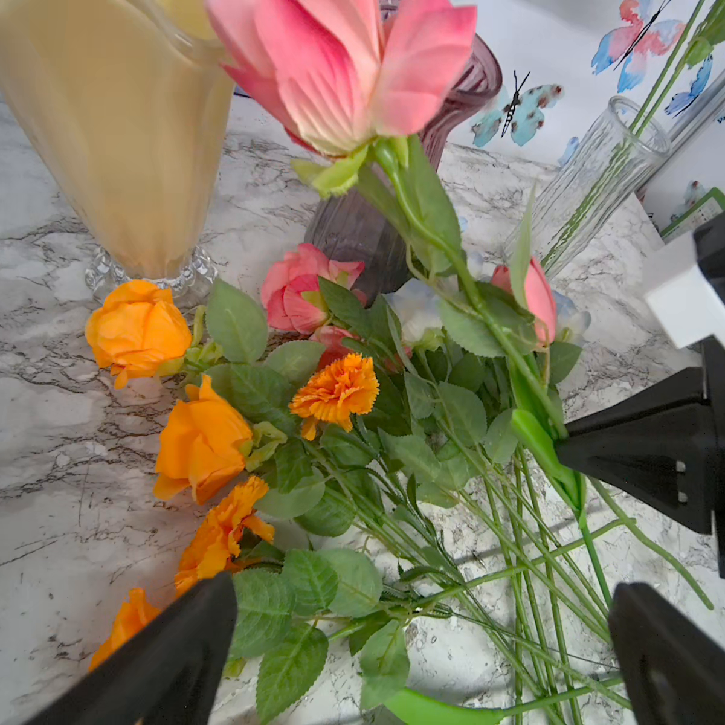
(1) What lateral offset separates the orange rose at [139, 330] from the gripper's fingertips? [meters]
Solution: left: 0.181
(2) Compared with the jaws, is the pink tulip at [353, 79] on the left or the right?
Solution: left
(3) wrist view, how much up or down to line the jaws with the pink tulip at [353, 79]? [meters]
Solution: up: 0.105
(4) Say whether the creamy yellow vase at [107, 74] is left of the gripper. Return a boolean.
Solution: true
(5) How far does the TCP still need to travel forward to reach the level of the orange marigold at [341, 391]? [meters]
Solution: 0.177
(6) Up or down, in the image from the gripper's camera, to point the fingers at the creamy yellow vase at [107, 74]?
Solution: up
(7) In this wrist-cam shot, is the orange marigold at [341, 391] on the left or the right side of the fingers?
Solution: left
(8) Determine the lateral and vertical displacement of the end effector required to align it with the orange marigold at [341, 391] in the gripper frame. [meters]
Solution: left: 0.054 and down: 0.048
